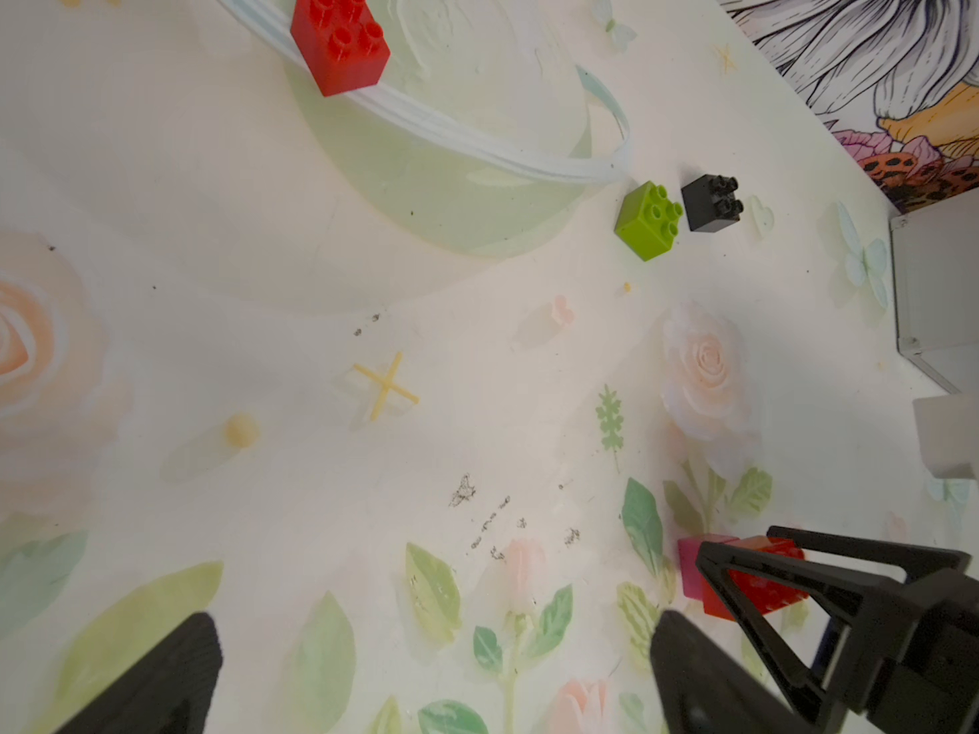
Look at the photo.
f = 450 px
Query: How far sideways, vertically and forward or back is the lime-green brick from the tool tip? (in m) Reply in plain English.
Result: 0.130 meters right, 0.046 meters up and 0.230 meters forward to reach the lime-green brick.
